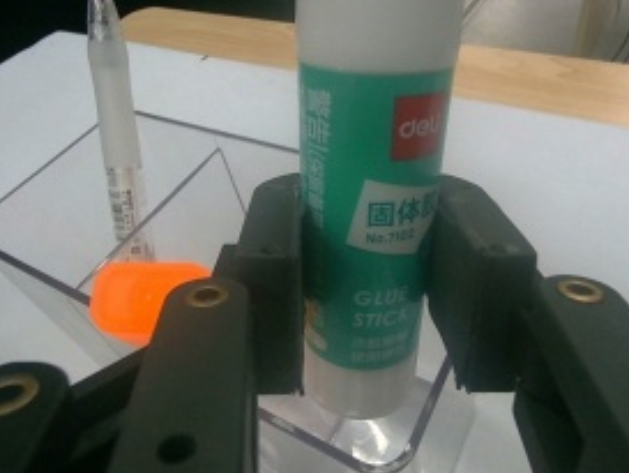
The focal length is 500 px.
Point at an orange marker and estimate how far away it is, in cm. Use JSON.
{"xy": [141, 301], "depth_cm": 9.3}
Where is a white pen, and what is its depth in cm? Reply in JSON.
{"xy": [116, 153], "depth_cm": 15.9}
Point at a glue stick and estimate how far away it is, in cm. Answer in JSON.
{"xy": [374, 194], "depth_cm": 8.6}
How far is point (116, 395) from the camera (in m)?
0.069
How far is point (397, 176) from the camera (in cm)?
8.5
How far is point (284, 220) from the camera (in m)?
0.089
